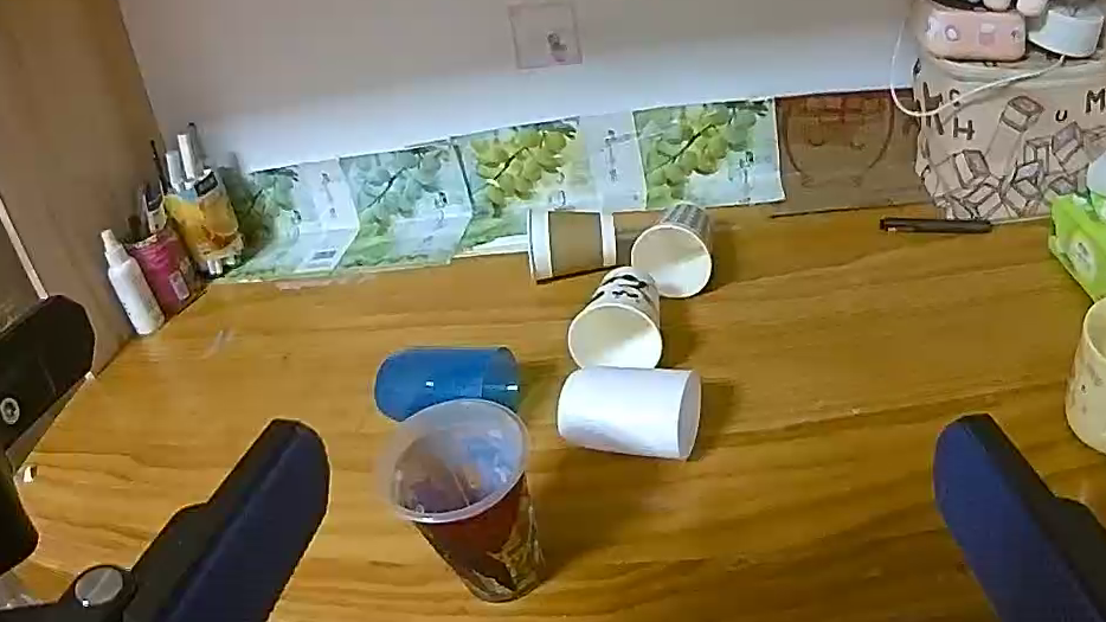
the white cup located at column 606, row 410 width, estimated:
5.8 centimeters.
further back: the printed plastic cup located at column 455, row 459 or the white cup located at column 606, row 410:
The white cup.
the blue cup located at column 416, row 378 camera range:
52.2 centimeters.
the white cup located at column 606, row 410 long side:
9.8 centimeters.
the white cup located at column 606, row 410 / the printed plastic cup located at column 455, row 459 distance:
11.2 centimeters.
